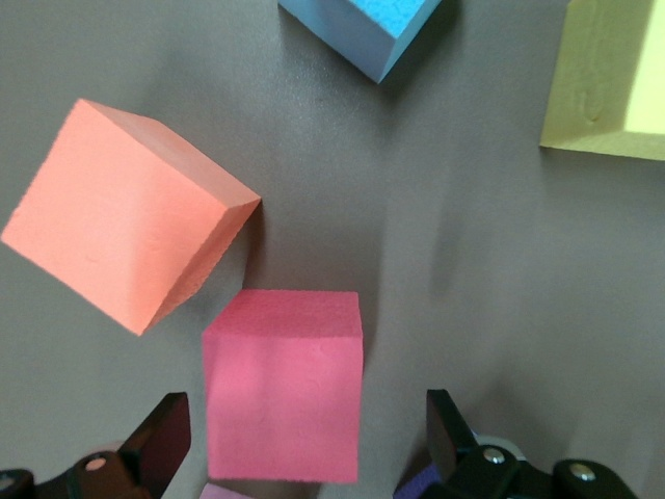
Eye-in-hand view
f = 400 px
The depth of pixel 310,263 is 20.3 centimeters.
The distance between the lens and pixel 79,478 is 9.7 centimeters.
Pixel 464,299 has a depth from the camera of 20.4 centimeters.
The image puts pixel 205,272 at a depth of 19.0 centimeters.
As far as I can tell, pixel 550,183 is 19.3 centimeters from the camera.
